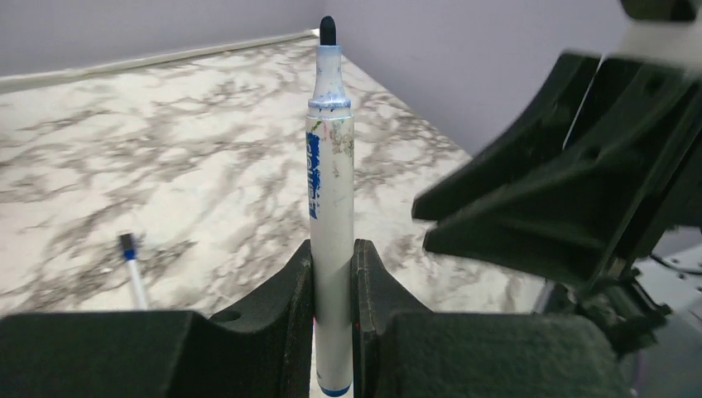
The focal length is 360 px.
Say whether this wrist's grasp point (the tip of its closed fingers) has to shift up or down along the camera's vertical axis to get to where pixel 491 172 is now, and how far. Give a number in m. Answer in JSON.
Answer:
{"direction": "up", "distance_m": 0.035}

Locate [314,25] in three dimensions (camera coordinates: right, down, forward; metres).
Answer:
(-0.100, -0.444, 0.891)

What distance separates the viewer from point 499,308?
0.52m

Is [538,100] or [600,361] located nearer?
[600,361]

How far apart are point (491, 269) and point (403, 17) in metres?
0.56

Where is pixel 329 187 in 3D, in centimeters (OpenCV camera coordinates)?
(-0.7, -0.5, 10.9)

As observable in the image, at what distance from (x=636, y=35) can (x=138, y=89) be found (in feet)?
2.01

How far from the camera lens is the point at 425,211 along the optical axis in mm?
206

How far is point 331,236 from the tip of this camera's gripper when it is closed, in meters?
0.04

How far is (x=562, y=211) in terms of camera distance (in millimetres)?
164

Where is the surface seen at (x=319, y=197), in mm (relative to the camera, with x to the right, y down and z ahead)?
(-11, -2, 111)

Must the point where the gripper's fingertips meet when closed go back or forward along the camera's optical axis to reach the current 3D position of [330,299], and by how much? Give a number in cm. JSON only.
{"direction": "back", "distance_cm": 2.5}

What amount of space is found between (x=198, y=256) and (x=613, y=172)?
398 mm

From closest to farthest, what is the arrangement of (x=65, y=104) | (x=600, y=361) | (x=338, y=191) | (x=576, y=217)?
(x=600, y=361) → (x=338, y=191) → (x=576, y=217) → (x=65, y=104)

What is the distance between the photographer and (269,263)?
43.9 centimetres

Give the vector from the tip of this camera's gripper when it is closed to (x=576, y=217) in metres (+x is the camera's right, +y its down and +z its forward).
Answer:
(0.110, -0.012, 0.016)

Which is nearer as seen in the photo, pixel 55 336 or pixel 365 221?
pixel 55 336

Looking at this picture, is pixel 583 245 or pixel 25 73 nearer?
pixel 583 245

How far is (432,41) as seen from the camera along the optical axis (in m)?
0.75

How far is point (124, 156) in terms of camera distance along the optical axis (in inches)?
18.30

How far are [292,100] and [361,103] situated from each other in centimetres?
15.1

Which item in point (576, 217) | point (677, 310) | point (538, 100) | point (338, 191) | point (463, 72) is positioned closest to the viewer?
point (338, 191)

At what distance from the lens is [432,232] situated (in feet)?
0.56

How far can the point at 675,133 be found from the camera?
0.14 m

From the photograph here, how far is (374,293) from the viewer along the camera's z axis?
0.09 meters

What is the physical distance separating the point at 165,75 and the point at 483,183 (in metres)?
0.58
